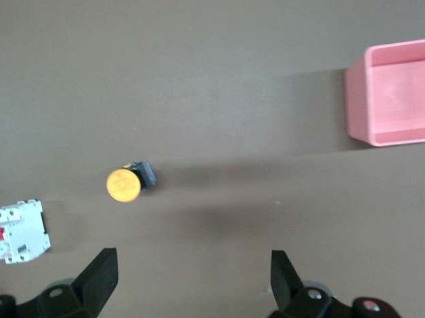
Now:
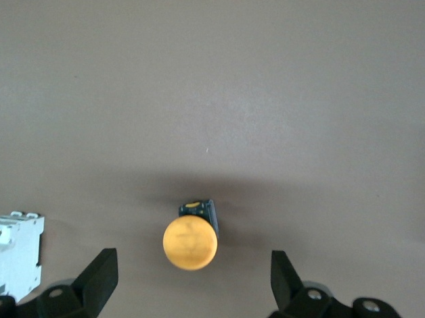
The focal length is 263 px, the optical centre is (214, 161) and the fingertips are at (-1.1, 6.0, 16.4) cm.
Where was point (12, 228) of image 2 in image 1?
[19, 209]
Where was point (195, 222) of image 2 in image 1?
[122, 172]
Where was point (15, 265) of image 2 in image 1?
[29, 232]
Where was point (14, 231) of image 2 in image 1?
[21, 211]
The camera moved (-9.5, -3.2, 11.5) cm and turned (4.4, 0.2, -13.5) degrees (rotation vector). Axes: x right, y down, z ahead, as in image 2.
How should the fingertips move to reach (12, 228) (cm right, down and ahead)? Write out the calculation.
In image 1: (19, 209)
Lens distortion: small
Without the rotation = (19, 209) rotated by (-4.4, -0.2, 13.5) degrees = (7, 182)
Parallax in y = 182 − 228 = -46 px
Pixels from centre = 182 − 161 = 21 px
Depth = (focal length × move down − pixels from centre × move ahead) ÷ parallax = (263 × (-3.2) − 21 × 11.5) ÷ (-46) = (-841.6 − 241.5) ÷ (-46) = -1083.1 ÷ (-46) = 23.5 cm
Right of the camera ≈ -18.3 cm
Down from the camera ≈ 6.1 cm
From the fingertips = (right, down, depth) − fingertips = (-18.3, 6.1, 23.5) − (-1.1, 6.0, 16.4) = (-17.2, 0.1, 7.1) cm
If I closed now, would that point be between the fingertips? no
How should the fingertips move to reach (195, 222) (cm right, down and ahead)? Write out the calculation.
In image 1: (122, 172)
Lens distortion: small
Without the rotation = (122, 172) rotated by (-4.4, -0.2, 13.5) degrees = (118, 170)
Parallax in x = 118 − 195 = -77 px
Pixels from centre = 118 − 214 = -96 px
Depth = (focal length × move right − pixels from centre × move ahead) ÷ parallax = (263 × (-9.5) − (-96) × 11.5) ÷ (-77) = (-2498.5 − (-1104)) ÷ (-77) = -1394.5 ÷ (-77) = 18.1 cm
Right of the camera = (x − centre x) × depth ÷ focal length = (195 − 214) × 18.1 ÷ 263 = -1.3 cm
Down from the camera = (y − centre y) × depth ÷ focal length = (222 − 161) × 18.1 ÷ 263 = 4.2 cm
From the fingertips = (right, down, depth) − fingertips = (-1.3, 4.2, 18.1) − (-1.1, 6.0, 16.4) = (-0.2, -1.8, 1.7) cm
If I closed now, would that point be between the fingertips? no
